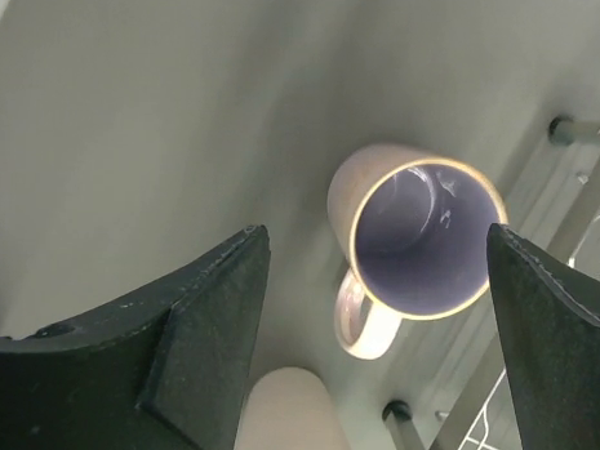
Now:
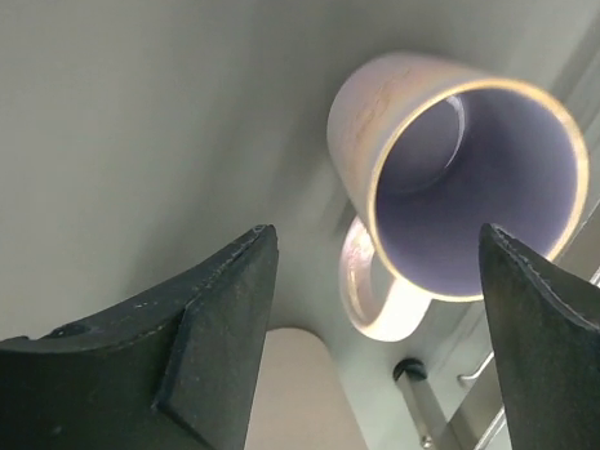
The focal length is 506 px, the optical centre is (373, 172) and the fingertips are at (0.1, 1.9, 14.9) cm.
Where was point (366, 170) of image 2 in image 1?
[350, 217]
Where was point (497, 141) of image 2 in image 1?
[452, 212]
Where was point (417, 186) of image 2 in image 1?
[397, 246]
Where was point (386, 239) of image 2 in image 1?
[366, 274]
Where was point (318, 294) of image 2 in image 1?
[317, 339]
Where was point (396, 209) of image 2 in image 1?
[379, 263]
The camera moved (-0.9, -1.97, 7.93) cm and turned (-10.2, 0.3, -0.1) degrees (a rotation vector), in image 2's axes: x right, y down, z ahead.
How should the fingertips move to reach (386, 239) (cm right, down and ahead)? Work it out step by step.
Match in image 1: (366, 274)
Lens distortion: small
Without the rotation = (366, 274) rotated by (10.2, -0.3, 0.1) degrees = (363, 183)
Parallax in y = 183 - 239 = -56 px
Pixels from centre = 183 - 172 = 11 px
Depth = (focal length * move down - pixels from centre * move ahead) / parallax = (506 * (-1.97) - 11 * 7.93) / (-56) = (-996.82 - 87.23) / (-56) = -1084.05 / (-56) = 19.4 cm
Right of the camera = (x - centre x) * depth / focal length = (386 - 373) * 19.4 / 506 = 0.5 cm
Down from the camera = (y - centre y) * depth / focal length = (239 - 172) * 19.4 / 506 = 2.6 cm
Offset = (right, down, depth) - fingertips = (0.5, 2.6, 19.4) - (0.1, 1.9, 14.9) = (0.4, 0.7, 4.5) cm
Is that point where the fingertips would close? no
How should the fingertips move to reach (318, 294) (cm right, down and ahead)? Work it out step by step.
Match in image 1: (317, 339)
Lens distortion: small
Without the rotation = (317, 339) rotated by (10.2, -0.3, 0.1) degrees = (316, 244)
Parallax in y = 244 - 294 = -50 px
Pixels from centre = 244 - 172 = 72 px
Depth = (focal length * move down - pixels from centre * move ahead) / parallax = (506 * (-1.97) - 72 * 7.93) / (-50) = (-996.82 - 570.96) / (-50) = -1567.78 / (-50) = 31.4 cm
Right of the camera = (x - centre x) * depth / focal length = (318 - 373) * 31.4 / 506 = -3.4 cm
Down from the camera = (y - centre y) * depth / focal length = (294 - 172) * 31.4 / 506 = 7.6 cm
Offset = (right, down, depth) - fingertips = (-3.4, 7.6, 31.4) - (0.1, 1.9, 14.9) = (-3.5, 5.7, 16.5) cm
Is that point where the fingertips would close? no
